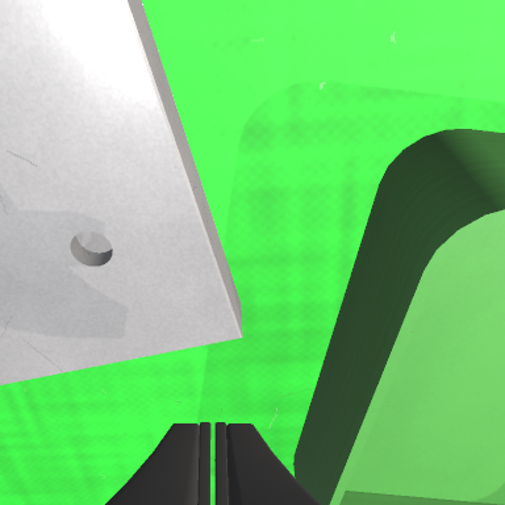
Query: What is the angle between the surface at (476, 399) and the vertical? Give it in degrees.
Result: ~90°
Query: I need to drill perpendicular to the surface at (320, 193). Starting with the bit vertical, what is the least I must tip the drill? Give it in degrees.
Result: ~0°
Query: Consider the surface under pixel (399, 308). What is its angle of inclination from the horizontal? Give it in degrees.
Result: ~90°
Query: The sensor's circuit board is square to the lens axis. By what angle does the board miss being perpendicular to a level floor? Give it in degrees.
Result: ~56°
